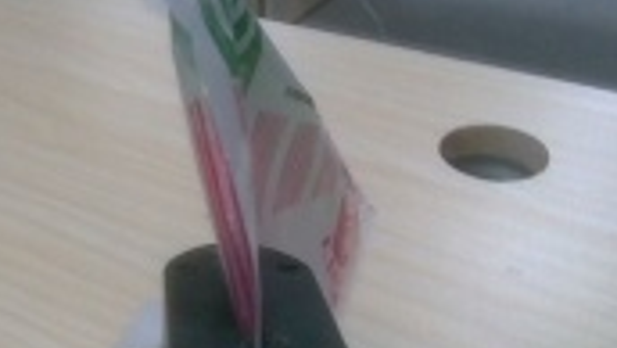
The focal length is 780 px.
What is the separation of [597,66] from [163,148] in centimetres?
162.9

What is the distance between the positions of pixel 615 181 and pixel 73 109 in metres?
0.273

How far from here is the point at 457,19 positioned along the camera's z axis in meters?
2.041

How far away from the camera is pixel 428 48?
192.4 centimetres

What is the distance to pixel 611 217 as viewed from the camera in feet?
1.160

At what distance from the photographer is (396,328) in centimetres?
29.6

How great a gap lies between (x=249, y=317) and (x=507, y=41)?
1.941 metres

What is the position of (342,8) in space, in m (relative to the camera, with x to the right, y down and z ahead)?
(0.075, -0.418, 2.102)

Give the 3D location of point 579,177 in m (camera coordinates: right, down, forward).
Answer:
(0.117, 0.003, 0.378)

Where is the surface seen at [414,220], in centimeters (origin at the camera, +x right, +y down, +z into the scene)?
(4.4, 2.1, 35.0)

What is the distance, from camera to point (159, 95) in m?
0.441

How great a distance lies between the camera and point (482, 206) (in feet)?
1.176

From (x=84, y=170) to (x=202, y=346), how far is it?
315 mm

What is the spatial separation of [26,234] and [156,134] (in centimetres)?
9.6

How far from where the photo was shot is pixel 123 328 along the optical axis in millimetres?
291

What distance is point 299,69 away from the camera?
464 mm

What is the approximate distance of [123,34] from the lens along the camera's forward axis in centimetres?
50.6
